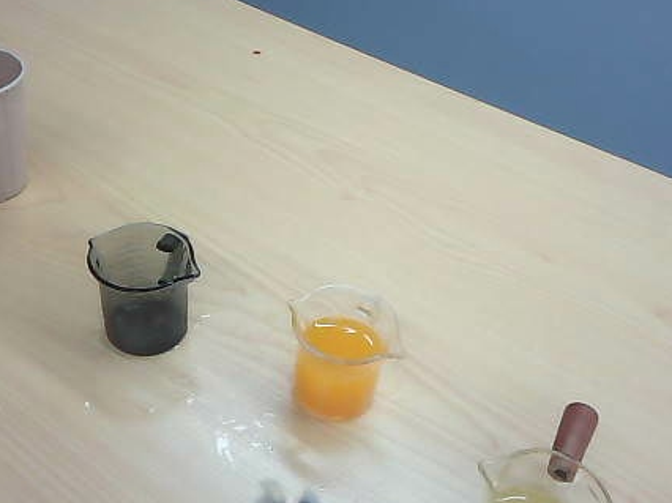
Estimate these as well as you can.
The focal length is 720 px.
So which is further, pixel 559,171 or pixel 341,368? Answer: Comparing pixel 341,368 and pixel 559,171, the more distant object is pixel 559,171.
What's the distance between pixel 341,368 and pixel 109,464? Report lengths in cm. Answer: The distance from pixel 341,368 to pixel 109,464 is 13.3 cm.
is the camera less than 20 cm away from pixel 201,314
Reply YES or NO. Answer: NO
what depth is pixel 109,464 at
Report lengths in cm. Answer: The z-distance from the camera to pixel 109,464 is 38.9 cm.
Determine whether pixel 115,44 or pixel 286,265 is closer to the camera. Answer: Of pixel 115,44 and pixel 286,265, the lower depth value goes to pixel 286,265.
How far away does pixel 500,262 sit from the point where this was shot? Report lengths in cm. Answer: Pixel 500,262 is at a depth of 55.1 cm.
